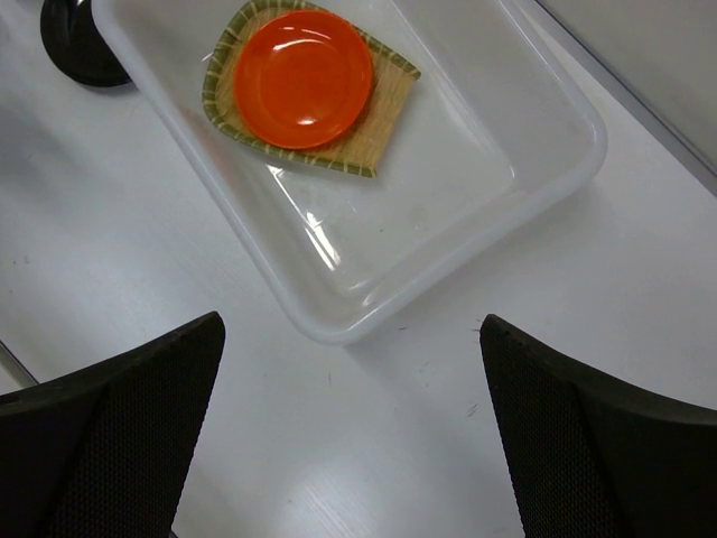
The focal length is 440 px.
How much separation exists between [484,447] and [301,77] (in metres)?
0.446

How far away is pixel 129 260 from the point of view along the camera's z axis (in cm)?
49.7

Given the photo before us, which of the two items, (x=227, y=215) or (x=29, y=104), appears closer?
(x=227, y=215)

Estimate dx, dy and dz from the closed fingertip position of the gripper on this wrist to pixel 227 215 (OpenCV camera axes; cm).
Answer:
(-11.3, -6.2, 22.4)

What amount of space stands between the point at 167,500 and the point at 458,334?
406 millimetres

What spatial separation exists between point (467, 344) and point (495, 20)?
0.321 m

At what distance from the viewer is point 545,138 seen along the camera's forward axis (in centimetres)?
42.0

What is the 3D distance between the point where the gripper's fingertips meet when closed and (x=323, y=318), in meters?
0.226

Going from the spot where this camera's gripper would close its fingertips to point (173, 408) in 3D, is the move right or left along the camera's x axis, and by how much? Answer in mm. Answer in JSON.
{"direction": "left", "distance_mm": 44}

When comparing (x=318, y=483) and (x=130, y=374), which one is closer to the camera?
(x=130, y=374)

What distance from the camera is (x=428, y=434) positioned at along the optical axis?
0.482 m

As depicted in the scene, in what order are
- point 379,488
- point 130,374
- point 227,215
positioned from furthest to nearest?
1. point 379,488
2. point 227,215
3. point 130,374

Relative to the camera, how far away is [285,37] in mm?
467

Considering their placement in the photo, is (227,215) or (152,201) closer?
(227,215)

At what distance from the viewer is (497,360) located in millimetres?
128

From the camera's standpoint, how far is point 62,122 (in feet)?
1.656

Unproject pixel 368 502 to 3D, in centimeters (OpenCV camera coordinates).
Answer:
(-0.1, 26.0, 48.0)

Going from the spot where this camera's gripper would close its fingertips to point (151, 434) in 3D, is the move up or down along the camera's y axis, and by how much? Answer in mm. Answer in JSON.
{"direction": "down", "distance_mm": 20}

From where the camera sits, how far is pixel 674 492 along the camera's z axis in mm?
58

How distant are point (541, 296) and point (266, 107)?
36.4cm

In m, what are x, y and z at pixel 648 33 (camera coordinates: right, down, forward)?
(0.285, -0.237, 0.443)

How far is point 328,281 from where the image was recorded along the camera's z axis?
490 mm

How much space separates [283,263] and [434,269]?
0.425ft

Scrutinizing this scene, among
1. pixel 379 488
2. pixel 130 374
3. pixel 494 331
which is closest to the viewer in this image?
pixel 130 374

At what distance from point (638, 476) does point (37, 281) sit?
0.604m

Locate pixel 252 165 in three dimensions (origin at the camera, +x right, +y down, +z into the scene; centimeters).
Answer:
(-13.0, -11.3, 49.3)

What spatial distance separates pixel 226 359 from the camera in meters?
0.490
